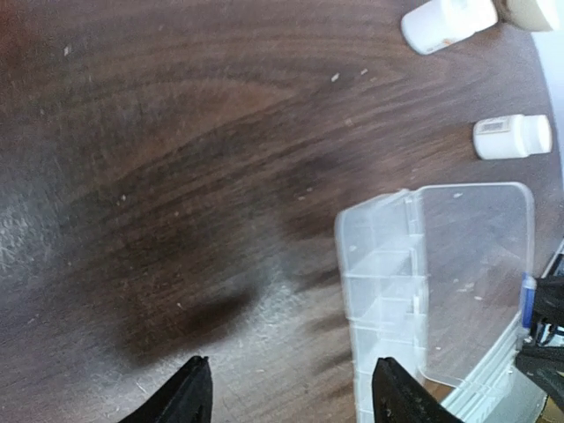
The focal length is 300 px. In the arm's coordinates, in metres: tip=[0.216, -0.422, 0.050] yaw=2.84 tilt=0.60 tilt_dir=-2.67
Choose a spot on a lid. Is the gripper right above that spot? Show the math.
Lid: at (538, 132)
Spot straight below the gripper: (253, 332)
Error right in the image ≈ 0.182 m
Error up in the image ≈ 0.114 m
Image right, in the arm's axes = (cos(yaw), sin(yaw)) = (cos(2.84), sin(2.84)) = (-0.955, 0.297)
Image up, in the arm's axes = (-sin(yaw), cos(yaw)) = (-0.297, -0.955)
Move = error right × image right + error up × image up = 0.182 × (-0.955, 0.297) + 0.114 × (-0.297, -0.955) = (-0.208, -0.055) m
Target = tip + move = (0.216, -0.422) + (-0.208, -0.055) = (0.008, -0.477) m
Distance to move = √((-0.208)² + (-0.055)²) = 0.215 m
Lined up (within 0.02 m)? 0.215 ≥ 0.02, so no
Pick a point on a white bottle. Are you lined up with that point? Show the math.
White bottle: at (515, 136)
Spot straight below the gripper: (253, 332)
Error right in the image ≈ 0.178 m
Error up in the image ≈ 0.113 m
Image right, in the arm's axes = (cos(yaw), sin(yaw)) = (cos(2.84), sin(2.84)) = (-0.955, 0.297)
Image up, in the arm's axes = (-sin(yaw), cos(yaw)) = (-0.297, -0.955)
Move = error right × image right + error up × image up = 0.178 × (-0.955, 0.297) + 0.113 × (-0.297, -0.955) = (-0.204, -0.055) m
Target = tip + move = (0.216, -0.422) + (-0.204, -0.055) = (0.012, -0.477) m
Distance to move = √((-0.204)² + (-0.055)²) = 0.211 m
Lined up (within 0.02 m)? 0.211 ≥ 0.02, so no
